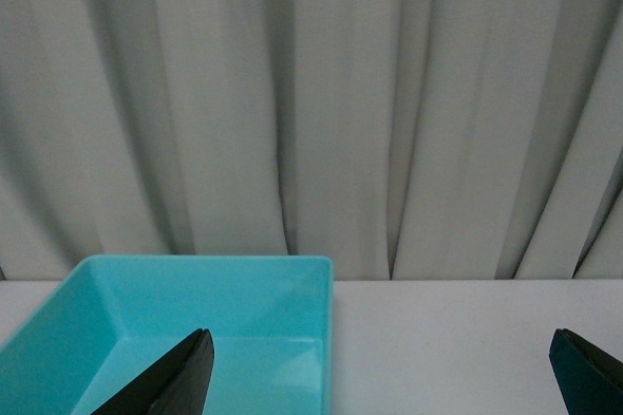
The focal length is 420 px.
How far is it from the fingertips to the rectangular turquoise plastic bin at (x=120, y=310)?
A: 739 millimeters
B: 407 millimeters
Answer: B
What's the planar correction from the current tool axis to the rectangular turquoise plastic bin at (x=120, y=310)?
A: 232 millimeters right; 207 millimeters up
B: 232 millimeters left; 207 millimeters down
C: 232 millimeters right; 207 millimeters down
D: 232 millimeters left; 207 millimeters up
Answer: B
